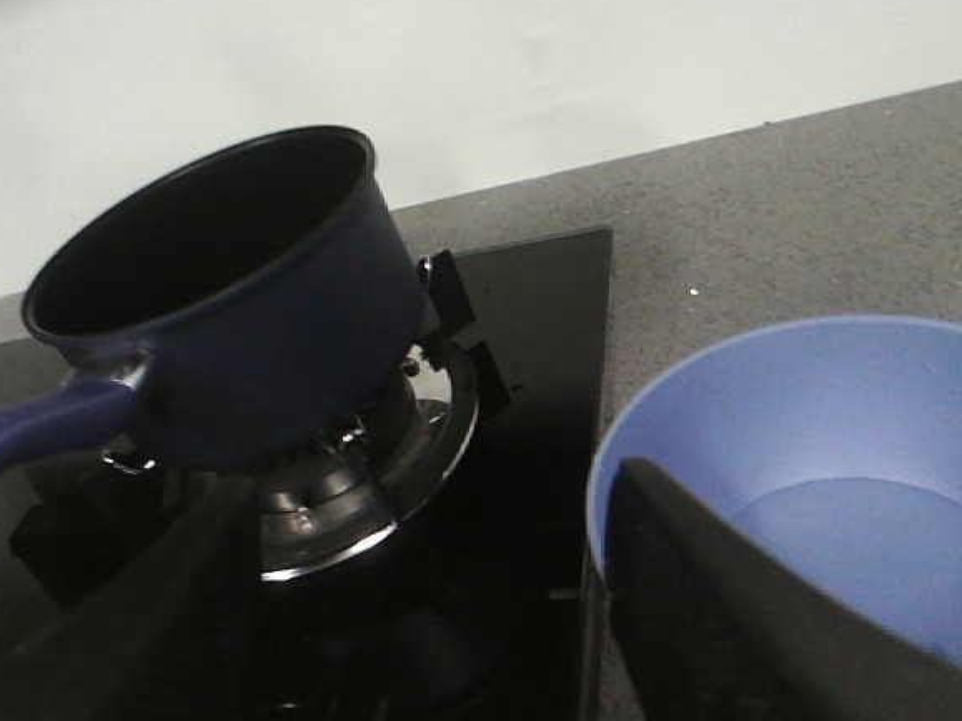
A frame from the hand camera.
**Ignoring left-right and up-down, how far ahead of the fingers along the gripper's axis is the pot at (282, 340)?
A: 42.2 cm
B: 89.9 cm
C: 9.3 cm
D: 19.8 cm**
D: 19.8 cm

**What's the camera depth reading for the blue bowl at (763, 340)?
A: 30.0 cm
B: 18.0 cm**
A: 30.0 cm

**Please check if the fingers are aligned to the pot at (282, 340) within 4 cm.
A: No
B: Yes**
A: No

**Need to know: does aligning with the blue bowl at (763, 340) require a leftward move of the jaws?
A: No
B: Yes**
A: No

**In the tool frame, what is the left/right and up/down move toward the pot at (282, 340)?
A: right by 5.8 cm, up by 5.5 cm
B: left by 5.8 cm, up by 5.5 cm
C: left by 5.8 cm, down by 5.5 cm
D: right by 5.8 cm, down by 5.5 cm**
C: left by 5.8 cm, down by 5.5 cm

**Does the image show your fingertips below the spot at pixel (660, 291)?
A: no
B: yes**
B: yes

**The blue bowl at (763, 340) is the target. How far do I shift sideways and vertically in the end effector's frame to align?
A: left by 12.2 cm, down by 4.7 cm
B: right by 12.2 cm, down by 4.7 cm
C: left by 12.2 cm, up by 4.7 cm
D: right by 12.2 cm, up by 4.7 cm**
B: right by 12.2 cm, down by 4.7 cm

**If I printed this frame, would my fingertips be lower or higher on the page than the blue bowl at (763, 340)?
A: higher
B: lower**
B: lower

